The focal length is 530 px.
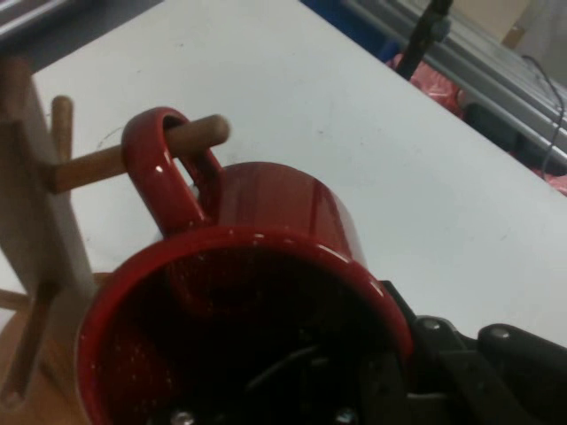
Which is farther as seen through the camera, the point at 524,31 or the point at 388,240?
the point at 524,31

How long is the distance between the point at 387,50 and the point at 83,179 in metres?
0.709

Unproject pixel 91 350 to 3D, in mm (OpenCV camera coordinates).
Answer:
(-48, 34, 134)

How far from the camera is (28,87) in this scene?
14.3 cm

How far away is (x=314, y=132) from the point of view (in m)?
0.573

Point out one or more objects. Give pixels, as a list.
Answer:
- red mug (258,302)

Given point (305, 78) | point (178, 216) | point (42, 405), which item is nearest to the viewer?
point (178, 216)

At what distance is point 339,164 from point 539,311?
0.786 ft

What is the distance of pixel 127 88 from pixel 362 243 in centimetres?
28.7

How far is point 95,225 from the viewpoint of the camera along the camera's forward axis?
47.3cm

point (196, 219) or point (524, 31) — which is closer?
point (196, 219)

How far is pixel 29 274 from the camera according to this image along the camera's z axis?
0.698 feet

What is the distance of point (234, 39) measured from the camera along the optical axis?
61.8cm

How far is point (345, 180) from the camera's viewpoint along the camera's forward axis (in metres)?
0.550

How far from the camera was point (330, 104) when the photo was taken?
0.597 meters

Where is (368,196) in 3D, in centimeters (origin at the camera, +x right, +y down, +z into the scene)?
(8.6, -1.6, 54.5)

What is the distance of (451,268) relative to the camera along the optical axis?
52.1 centimetres
